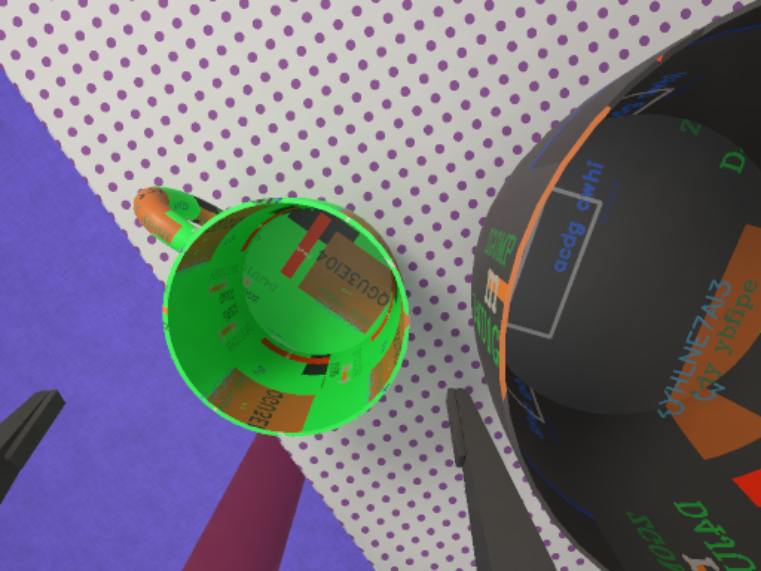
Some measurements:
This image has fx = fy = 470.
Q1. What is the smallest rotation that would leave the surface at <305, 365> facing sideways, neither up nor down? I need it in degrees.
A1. 6

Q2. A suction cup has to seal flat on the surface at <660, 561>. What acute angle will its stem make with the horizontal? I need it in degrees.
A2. 3

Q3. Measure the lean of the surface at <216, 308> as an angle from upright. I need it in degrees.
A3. 3

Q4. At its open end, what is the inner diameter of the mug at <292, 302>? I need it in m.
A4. 0.072

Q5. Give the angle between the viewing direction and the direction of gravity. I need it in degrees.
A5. 11

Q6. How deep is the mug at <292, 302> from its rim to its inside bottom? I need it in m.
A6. 0.064

